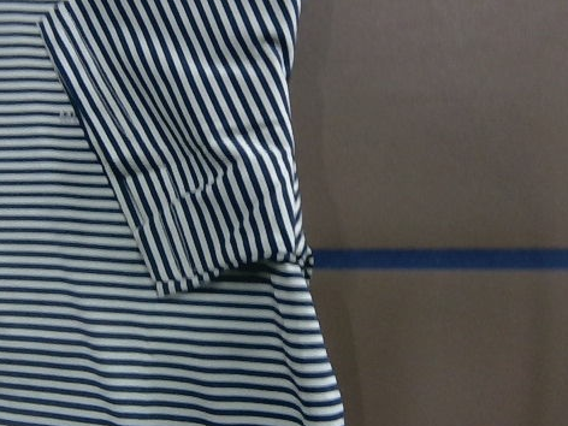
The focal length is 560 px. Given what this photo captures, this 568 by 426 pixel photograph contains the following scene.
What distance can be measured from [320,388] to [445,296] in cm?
7.1

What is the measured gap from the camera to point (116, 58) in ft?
0.919

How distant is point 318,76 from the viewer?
0.275 meters

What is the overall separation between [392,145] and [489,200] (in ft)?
0.165

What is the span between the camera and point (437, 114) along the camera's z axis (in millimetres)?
267

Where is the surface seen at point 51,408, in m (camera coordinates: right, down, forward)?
(-0.115, 0.097, 0.269)

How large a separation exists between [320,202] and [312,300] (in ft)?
0.156

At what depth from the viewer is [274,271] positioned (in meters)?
0.256

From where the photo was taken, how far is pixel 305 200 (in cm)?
27.1

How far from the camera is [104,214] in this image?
0.903 feet

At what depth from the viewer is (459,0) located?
0.270m

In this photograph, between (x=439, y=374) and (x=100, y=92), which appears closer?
(x=439, y=374)

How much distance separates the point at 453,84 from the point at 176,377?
0.627ft

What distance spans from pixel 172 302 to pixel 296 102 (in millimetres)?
115

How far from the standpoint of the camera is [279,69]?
10.30 inches

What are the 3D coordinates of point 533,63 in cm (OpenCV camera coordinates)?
(11.5, -6.9, 26.4)

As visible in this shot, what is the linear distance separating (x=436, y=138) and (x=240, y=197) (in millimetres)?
96

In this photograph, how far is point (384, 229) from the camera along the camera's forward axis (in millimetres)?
265

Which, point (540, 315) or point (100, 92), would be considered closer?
point (540, 315)

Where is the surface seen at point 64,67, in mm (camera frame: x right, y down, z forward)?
(-113, -75, 280)
